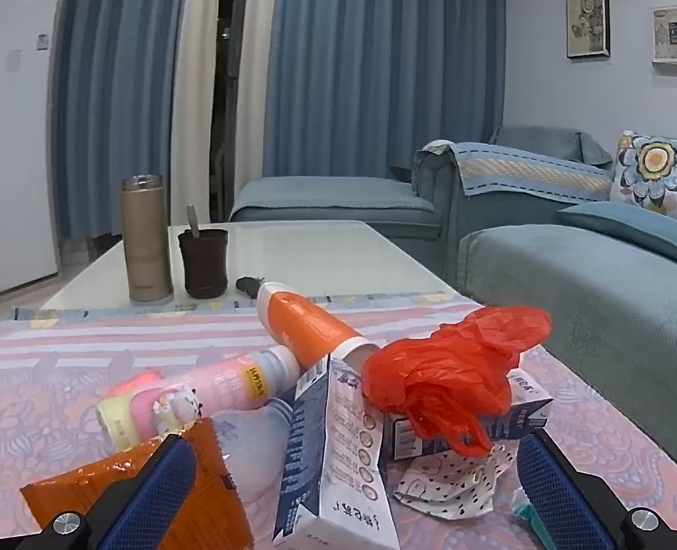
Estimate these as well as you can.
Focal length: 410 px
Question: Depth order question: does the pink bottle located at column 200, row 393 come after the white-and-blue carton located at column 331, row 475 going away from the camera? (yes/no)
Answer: yes

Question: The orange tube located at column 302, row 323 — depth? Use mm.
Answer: around 330 millimeters

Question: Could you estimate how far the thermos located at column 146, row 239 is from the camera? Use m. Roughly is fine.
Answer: around 0.53 meters

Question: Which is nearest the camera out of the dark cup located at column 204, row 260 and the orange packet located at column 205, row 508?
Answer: the orange packet

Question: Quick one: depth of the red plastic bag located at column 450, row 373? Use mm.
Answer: around 214 millimeters

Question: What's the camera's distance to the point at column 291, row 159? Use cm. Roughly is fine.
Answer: around 228 centimeters

